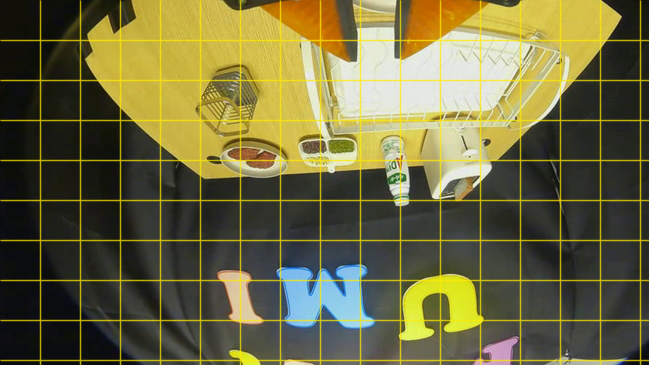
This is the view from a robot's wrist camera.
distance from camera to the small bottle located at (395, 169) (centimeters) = 55.3
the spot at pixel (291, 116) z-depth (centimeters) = 50.5
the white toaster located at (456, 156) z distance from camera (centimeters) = 45.7
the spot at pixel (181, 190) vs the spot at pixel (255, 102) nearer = spot at pixel (255, 102)
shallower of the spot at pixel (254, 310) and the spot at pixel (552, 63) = spot at pixel (552, 63)
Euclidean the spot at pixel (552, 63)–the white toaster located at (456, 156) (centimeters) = 30.2
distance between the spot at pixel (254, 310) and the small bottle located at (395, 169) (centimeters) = 90.4
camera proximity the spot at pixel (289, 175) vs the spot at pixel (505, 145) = spot at pixel (505, 145)
